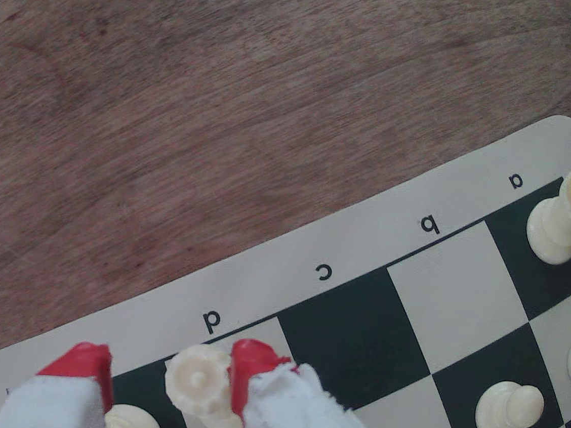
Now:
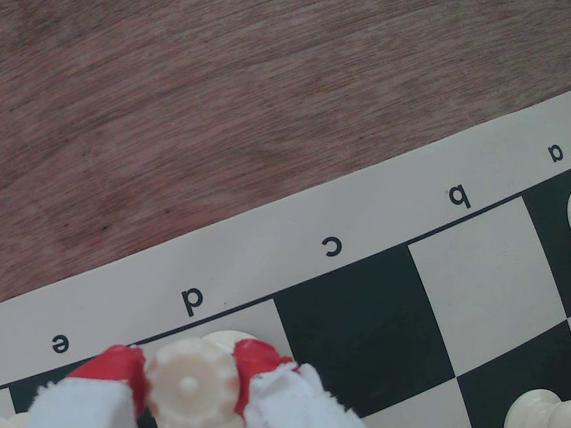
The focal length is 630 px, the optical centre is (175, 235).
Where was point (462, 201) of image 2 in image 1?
[432, 228]
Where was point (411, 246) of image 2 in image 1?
[389, 268]
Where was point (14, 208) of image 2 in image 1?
[62, 251]
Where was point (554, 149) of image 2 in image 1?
[514, 178]
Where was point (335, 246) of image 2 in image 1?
[326, 272]
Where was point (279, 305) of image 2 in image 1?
[282, 322]
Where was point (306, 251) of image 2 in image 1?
[301, 276]
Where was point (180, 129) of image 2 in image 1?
[197, 181]
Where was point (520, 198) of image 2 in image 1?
[483, 222]
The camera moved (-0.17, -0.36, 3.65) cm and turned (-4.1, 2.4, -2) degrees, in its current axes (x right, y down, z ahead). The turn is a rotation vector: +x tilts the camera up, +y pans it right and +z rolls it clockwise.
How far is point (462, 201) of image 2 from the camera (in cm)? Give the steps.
In image 1: (432, 228)
Lens distortion: too large to triangulate
Depth: about 14.8 cm
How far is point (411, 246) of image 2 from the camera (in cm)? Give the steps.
In image 1: (389, 268)
Lens distortion: too large to triangulate
Depth: about 14.8 cm
